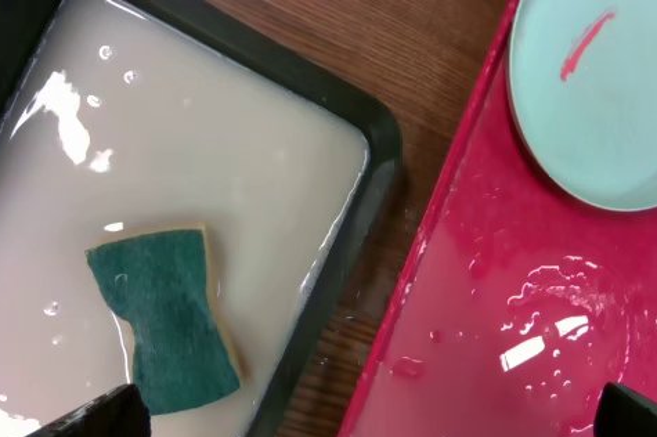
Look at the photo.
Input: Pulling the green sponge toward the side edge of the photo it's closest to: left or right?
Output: left
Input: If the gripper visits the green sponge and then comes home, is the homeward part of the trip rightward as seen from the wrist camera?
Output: yes
